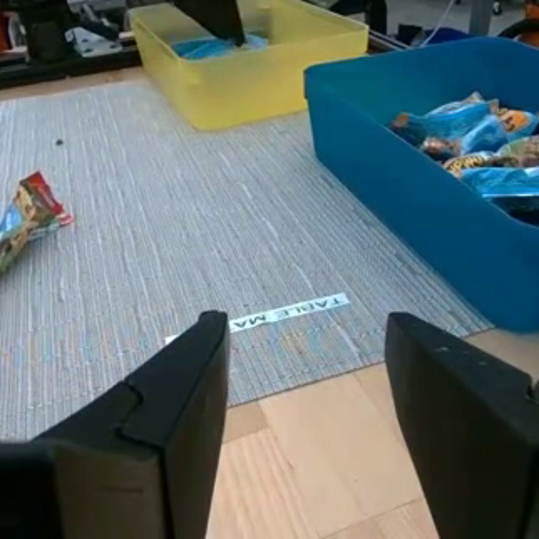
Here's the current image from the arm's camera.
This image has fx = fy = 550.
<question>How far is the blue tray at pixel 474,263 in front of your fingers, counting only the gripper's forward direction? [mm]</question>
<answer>about 155 mm</answer>
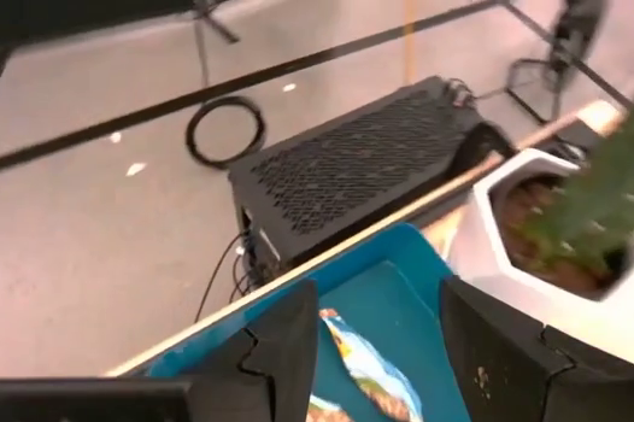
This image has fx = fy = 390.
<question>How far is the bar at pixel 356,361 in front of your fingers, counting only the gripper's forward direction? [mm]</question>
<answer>about 178 mm</answer>
